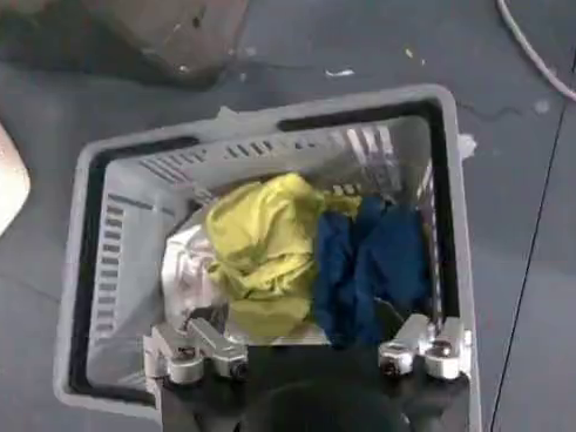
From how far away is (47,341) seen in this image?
63.5 centimetres

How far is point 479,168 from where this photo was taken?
1.502 ft

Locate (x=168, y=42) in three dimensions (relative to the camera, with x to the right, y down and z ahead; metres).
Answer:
(-0.159, -0.231, 0.517)

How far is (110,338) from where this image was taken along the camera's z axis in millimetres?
455

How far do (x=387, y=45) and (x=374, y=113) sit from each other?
0.789 feet

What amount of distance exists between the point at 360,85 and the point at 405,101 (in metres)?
0.221

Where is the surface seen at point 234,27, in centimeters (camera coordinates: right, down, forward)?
(-8.4, -29.3, 60.4)

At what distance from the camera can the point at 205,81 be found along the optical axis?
1.981 feet

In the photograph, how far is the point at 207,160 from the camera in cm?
43.7

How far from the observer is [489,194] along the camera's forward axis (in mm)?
448

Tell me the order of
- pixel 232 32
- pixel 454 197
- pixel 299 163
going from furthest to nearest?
pixel 232 32 → pixel 299 163 → pixel 454 197

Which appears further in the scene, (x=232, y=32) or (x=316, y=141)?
(x=232, y=32)

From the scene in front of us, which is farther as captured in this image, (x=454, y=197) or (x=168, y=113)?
(x=168, y=113)

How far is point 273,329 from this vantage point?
450 mm

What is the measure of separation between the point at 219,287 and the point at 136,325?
0.114m

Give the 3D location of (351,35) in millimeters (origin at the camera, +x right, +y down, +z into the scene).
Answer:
(89, -252, 545)

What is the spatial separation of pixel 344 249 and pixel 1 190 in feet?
1.988

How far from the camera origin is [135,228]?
486 millimetres

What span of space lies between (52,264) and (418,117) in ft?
2.057

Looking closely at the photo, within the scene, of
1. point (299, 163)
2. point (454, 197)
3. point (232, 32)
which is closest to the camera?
point (454, 197)

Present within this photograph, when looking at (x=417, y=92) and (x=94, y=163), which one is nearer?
(x=417, y=92)

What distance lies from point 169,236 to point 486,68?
0.458m

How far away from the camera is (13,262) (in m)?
0.686
